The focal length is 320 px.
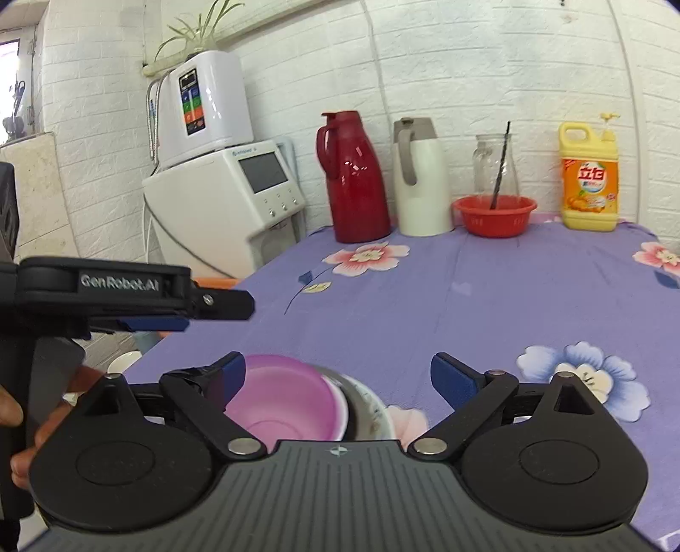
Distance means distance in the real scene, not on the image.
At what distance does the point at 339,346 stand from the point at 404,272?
20.0cm

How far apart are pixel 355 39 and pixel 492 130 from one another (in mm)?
420

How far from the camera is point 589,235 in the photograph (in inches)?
19.79

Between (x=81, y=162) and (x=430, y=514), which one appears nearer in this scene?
(x=430, y=514)

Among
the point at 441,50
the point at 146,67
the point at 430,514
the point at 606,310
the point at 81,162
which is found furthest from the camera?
the point at 146,67

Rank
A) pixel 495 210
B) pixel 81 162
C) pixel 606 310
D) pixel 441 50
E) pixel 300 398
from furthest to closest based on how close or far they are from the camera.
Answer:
pixel 81 162 → pixel 441 50 → pixel 495 210 → pixel 606 310 → pixel 300 398

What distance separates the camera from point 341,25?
0.64 m

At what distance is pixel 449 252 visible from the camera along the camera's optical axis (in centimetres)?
54.6

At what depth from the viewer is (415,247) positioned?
0.60 meters

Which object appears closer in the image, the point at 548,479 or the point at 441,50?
the point at 548,479

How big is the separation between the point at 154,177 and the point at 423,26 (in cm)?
84.5

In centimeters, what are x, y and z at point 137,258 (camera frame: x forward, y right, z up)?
(91.0, -68.9, 6.5)

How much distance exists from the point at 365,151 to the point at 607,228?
57.6cm

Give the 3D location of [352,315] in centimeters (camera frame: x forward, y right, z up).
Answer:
(40.7, 1.4, -4.8)

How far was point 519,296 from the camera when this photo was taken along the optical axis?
368 mm

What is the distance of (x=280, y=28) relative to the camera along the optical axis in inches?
27.36

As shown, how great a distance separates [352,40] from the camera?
0.65 m

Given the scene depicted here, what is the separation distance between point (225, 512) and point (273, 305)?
43.6 cm

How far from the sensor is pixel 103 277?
0.10 m

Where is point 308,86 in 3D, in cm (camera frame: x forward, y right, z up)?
(75.5, -9.1, 52.7)

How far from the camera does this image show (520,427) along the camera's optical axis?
57 mm

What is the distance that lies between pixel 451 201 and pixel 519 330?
41.4cm

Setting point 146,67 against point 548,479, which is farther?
point 146,67
